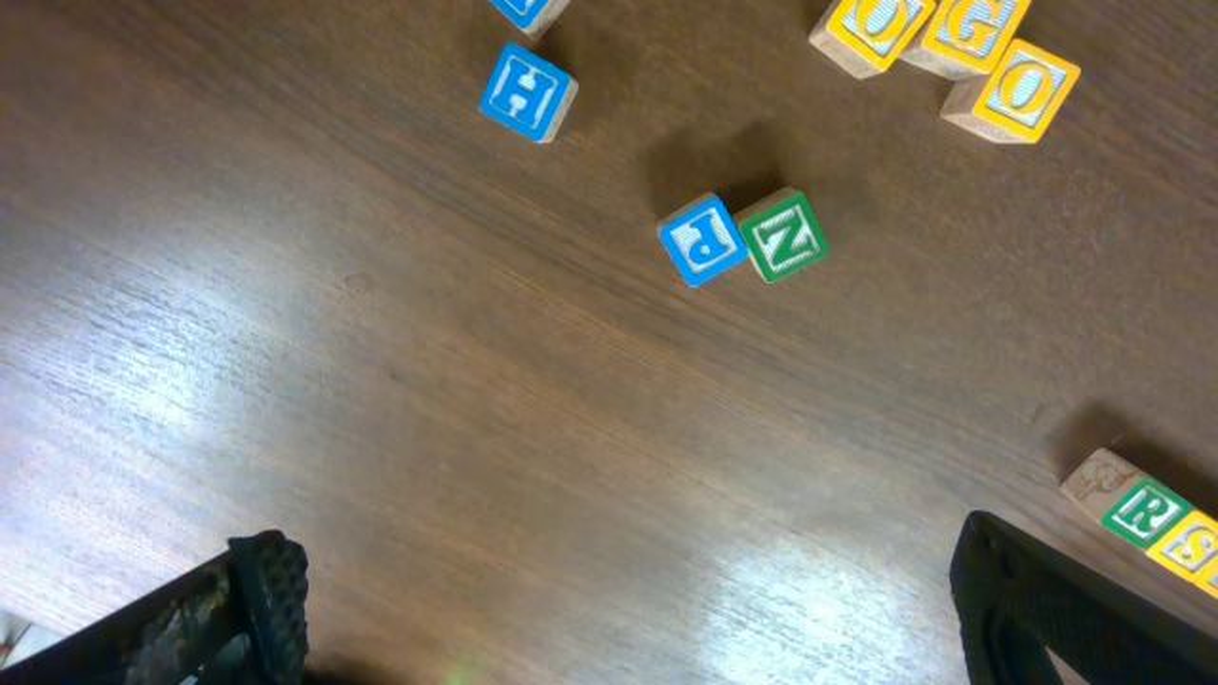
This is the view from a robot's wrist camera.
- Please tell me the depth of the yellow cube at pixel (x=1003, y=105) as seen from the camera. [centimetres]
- Estimated at 24.2 centimetres.
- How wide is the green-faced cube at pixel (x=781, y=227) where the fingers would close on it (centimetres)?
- I'd put it at 2.9 centimetres.
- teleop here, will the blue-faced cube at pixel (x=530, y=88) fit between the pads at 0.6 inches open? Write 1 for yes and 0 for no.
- 0
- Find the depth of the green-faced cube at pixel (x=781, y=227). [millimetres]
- The camera is 264 millimetres from the green-faced cube at pixel (x=781, y=227).
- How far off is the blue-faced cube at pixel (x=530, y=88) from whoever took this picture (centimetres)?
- Maybe 25.4 centimetres.
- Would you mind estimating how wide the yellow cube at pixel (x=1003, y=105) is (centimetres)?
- It's about 3.3 centimetres across.
